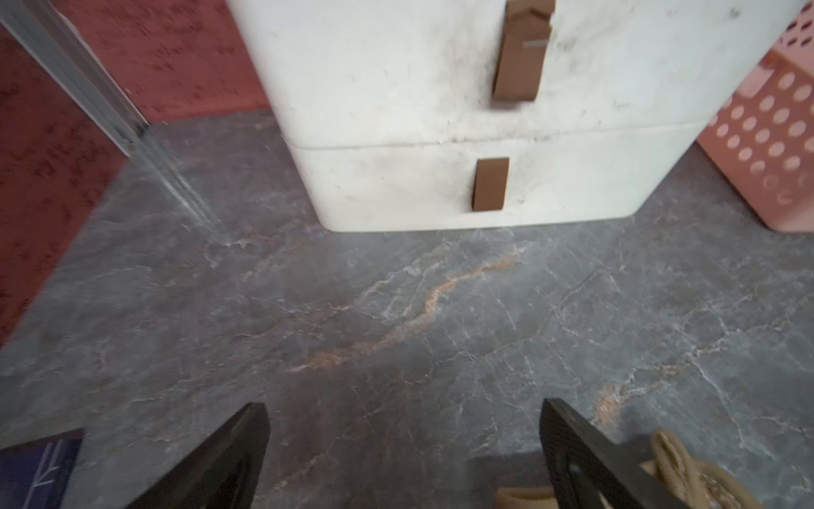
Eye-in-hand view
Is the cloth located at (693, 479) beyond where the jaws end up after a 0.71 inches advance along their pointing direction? no
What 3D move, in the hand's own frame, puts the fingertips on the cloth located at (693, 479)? right by 5.0 inches / down by 2.1 inches / forward by 0.3 inches
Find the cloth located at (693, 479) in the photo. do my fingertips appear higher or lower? higher
